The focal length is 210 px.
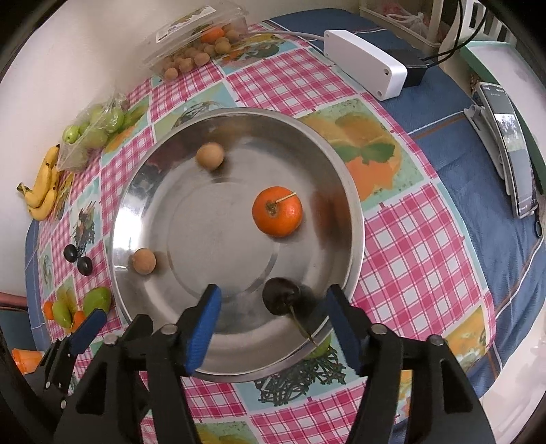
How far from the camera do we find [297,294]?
143 millimetres

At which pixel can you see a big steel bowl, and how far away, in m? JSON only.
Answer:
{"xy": [354, 218], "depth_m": 0.129}

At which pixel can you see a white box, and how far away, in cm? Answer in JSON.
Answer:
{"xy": [365, 68], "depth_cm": 15.9}

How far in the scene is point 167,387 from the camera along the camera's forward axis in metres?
0.046

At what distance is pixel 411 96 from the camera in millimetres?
170

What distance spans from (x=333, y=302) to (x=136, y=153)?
0.299 meters

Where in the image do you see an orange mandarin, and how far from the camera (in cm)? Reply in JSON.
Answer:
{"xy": [277, 215], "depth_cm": 14.3}

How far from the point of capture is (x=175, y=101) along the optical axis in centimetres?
23.6

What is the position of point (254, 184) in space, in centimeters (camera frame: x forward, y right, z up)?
(18.4, -1.5, 4.5)

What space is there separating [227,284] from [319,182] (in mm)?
113

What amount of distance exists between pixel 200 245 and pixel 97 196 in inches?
9.00

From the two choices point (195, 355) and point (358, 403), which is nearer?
point (195, 355)

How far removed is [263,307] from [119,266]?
0.152 meters

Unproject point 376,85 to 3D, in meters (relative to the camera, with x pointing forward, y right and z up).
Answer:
(0.164, 0.114, 0.162)

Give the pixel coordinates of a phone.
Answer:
(512, 150)

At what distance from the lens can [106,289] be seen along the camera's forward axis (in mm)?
194

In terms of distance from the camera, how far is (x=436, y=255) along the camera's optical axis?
137 millimetres

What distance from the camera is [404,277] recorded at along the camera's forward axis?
0.141 meters

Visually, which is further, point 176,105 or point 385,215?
point 176,105

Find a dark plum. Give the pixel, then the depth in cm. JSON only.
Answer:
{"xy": [281, 295], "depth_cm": 14.2}

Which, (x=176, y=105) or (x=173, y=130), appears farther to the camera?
(x=176, y=105)

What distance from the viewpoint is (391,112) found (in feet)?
0.561
